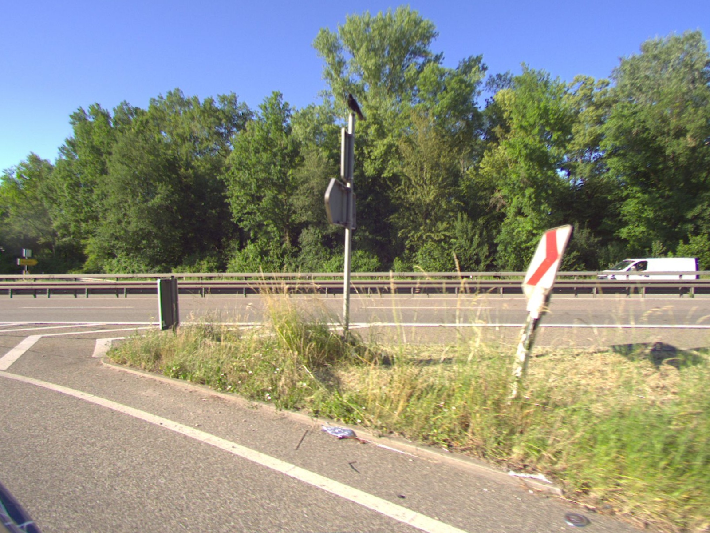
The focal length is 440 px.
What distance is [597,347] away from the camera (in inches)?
304

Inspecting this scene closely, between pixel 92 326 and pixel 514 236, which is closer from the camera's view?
pixel 92 326

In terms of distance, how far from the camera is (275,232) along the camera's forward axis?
39.6m

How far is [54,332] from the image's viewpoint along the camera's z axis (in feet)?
31.8

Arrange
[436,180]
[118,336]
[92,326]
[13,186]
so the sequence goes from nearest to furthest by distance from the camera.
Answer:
[118,336]
[92,326]
[436,180]
[13,186]

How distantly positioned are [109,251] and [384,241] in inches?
1335

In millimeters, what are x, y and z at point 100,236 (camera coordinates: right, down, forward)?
(-27234, -3179, 46570)

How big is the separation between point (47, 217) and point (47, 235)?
2448 millimetres

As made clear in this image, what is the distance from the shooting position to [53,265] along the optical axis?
5385 centimetres

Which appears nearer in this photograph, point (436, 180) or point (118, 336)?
point (118, 336)

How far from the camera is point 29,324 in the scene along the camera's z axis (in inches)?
430

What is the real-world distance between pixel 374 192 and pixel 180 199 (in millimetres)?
22778

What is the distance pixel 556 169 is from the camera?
1355 inches

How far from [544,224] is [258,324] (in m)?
31.3

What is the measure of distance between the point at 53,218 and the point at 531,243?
177 ft

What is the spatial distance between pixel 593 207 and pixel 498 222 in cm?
1265

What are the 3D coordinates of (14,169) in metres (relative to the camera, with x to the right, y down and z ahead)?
(-46.10, -12.68, 58.41)

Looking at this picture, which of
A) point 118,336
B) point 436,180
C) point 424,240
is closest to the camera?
point 118,336

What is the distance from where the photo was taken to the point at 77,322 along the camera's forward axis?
11505mm

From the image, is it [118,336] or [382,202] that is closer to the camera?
[118,336]

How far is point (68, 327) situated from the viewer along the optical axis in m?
10.6

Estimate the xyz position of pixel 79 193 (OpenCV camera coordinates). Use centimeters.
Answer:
(-2952, -754, 4643)

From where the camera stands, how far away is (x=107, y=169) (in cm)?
4423
